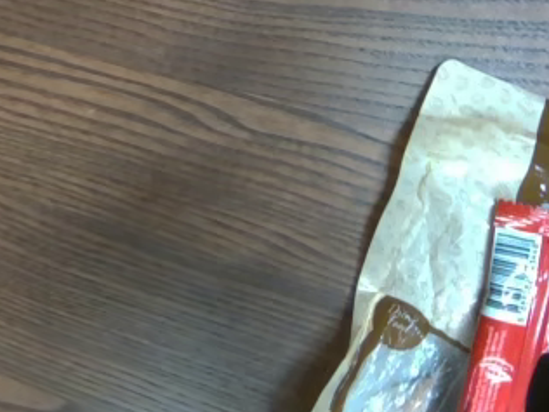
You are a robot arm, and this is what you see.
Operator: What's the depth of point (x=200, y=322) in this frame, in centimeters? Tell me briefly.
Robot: The range from the camera to point (x=200, y=322) is 25.9 centimeters.
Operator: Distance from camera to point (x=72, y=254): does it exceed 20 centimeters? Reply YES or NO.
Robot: YES
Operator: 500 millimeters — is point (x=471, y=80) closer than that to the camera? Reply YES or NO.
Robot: YES
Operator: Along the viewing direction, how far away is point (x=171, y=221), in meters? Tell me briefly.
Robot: Point (x=171, y=221) lies at roughly 0.255 meters from the camera.
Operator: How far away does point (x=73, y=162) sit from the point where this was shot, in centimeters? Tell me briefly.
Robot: Point (x=73, y=162) has a depth from the camera of 25.5 centimeters.
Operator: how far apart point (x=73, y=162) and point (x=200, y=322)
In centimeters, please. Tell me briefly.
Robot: The distance from point (x=73, y=162) to point (x=200, y=322) is 9.5 centimeters.
